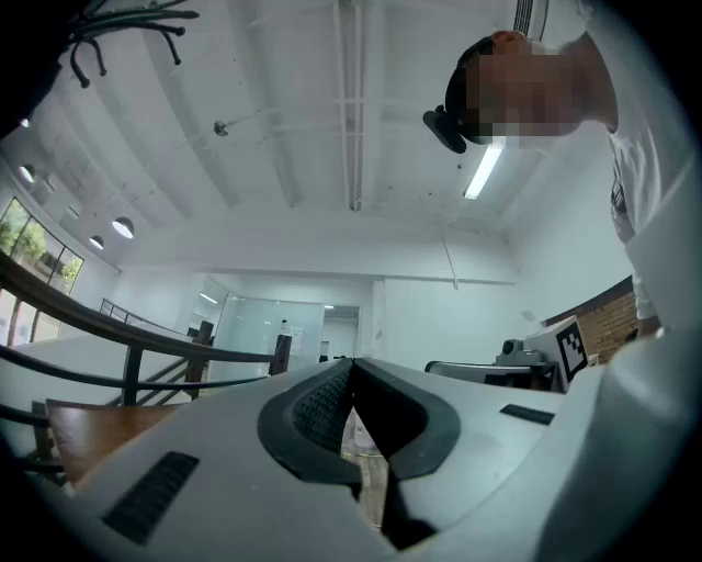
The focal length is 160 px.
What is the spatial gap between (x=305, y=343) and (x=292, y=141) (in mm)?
4527

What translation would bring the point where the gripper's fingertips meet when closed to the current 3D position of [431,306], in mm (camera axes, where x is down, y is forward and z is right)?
(356, 2314, 1236)

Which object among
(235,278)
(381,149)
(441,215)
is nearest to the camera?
(381,149)

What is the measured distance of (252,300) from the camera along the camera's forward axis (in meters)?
4.73

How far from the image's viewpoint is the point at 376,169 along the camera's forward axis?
2.52 m

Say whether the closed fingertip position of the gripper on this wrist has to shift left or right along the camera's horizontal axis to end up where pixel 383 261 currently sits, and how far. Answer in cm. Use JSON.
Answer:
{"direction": "right", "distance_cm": 51.4}

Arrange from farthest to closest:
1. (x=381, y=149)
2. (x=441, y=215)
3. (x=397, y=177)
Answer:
(x=441, y=215) → (x=397, y=177) → (x=381, y=149)

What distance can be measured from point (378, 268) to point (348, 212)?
4.653ft

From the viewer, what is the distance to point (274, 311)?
15.085 feet

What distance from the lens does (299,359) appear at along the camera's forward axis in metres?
4.07

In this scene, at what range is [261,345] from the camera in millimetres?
4154

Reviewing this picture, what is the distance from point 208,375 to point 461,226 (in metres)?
7.49

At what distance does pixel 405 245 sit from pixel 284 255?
2.15 metres

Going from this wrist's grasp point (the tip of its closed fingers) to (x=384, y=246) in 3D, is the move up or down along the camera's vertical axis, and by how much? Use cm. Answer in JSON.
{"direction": "up", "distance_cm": 65.7}

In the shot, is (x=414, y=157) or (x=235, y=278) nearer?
(x=414, y=157)

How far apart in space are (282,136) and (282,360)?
11.228 ft

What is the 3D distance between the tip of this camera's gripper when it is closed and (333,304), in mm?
4681

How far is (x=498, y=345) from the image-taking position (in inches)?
84.28

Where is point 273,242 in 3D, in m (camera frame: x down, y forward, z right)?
(-0.729, 2.910, -1.474)

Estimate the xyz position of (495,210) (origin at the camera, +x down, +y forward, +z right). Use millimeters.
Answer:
(-1483, 2685, 3010)

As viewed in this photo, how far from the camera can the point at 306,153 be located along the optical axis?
234.9 cm

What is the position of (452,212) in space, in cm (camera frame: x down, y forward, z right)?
(-137.1, 289.0, 201.5)

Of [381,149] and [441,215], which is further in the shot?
[441,215]

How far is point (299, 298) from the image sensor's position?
4772 millimetres

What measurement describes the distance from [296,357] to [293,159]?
452.1cm

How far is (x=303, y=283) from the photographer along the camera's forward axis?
4.95m
